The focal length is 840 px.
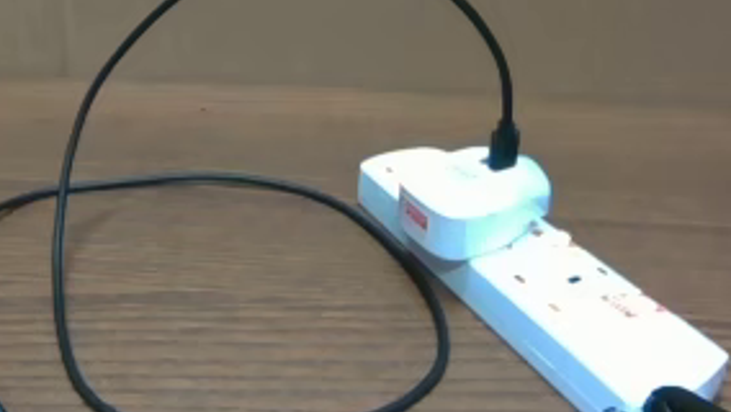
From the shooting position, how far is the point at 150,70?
616mm

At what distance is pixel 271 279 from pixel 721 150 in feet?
1.095

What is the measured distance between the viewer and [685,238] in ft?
1.617

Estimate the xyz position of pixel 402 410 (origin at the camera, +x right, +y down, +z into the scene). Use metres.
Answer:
(0.013, 0.082, 0.357)

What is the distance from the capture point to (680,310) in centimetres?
43.4

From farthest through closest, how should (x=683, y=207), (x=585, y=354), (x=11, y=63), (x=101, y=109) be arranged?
1. (x=11, y=63)
2. (x=101, y=109)
3. (x=683, y=207)
4. (x=585, y=354)

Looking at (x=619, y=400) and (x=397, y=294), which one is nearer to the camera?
(x=619, y=400)

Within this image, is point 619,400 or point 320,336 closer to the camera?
point 619,400

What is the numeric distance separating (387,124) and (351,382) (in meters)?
0.253

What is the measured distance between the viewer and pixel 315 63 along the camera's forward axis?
2.043ft

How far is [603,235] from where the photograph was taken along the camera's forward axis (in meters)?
0.487

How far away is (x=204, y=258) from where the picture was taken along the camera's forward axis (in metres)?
0.430

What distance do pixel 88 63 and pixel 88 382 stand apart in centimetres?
33.3

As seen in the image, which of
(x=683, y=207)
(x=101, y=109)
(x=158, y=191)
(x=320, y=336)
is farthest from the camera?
(x=101, y=109)

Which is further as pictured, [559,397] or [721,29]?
[721,29]

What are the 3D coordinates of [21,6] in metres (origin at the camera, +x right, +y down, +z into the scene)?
(-0.257, -0.148, 0.585)

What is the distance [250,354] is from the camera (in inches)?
14.74

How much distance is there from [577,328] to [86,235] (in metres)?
0.248

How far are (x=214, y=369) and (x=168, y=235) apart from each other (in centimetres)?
10.6

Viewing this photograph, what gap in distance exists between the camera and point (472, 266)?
1.330 ft

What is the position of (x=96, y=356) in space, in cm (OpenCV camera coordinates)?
(-11.8, 6.6, 36.1)

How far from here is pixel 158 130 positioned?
0.548 metres

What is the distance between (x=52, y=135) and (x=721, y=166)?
43.2cm
